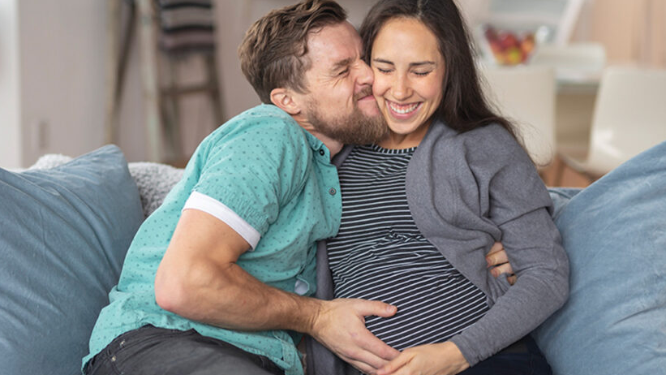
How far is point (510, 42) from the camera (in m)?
4.13
